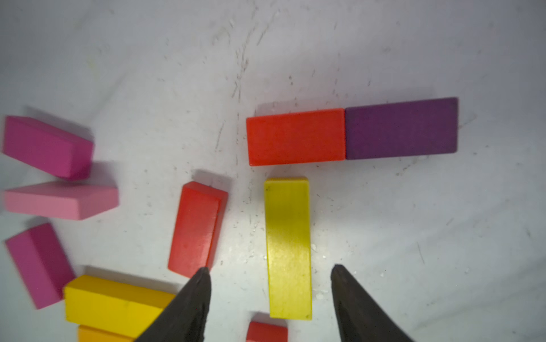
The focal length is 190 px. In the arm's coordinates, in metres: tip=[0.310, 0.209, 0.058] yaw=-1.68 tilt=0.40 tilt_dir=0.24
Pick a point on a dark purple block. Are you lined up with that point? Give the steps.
Dark purple block: at (400, 128)
Where the gripper would land: (277, 246)
Gap right in the image ≈ 0.070 m
Gap up in the image ≈ 0.071 m
Image right, in the arm's axes = (cos(yaw), sin(yaw)) = (cos(-1.68), sin(-1.68)) = (-0.109, -0.994)
Image up, in the arm's axes = (-sin(yaw), cos(yaw)) = (0.994, -0.109)
Move = gap right × image right + gap up × image up = 0.070 × (-0.109, -0.994) + 0.071 × (0.994, -0.109) = (0.063, -0.077) m
Target = tip + move = (0.310, 0.209) + (0.063, -0.077) = (0.373, 0.132) m
Distance to move = √(0.063² + (-0.077)²) = 0.099 m
Lined up (within 0.02 m)? 0.099 ≥ 0.02, so no
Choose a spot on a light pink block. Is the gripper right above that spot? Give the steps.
Light pink block: at (59, 199)
Where the gripper would land: (277, 246)
Gap right in the image ≈ -0.143 m
Gap up in the image ≈ 0.027 m
Image right, in the arm's axes = (cos(yaw), sin(yaw)) = (cos(-1.68), sin(-1.68)) = (-0.109, -0.994)
Image up, in the arm's axes = (-sin(yaw), cos(yaw)) = (0.994, -0.109)
Move = gap right × image right + gap up × image up = -0.143 × (-0.109, -0.994) + 0.027 × (0.994, -0.109) = (0.042, 0.139) m
Target = tip + move = (0.310, 0.209) + (0.042, 0.139) = (0.352, 0.348) m
Distance to move = √(0.042² + 0.139²) = 0.145 m
Lined up (within 0.02 m)? 0.145 ≥ 0.02, so no
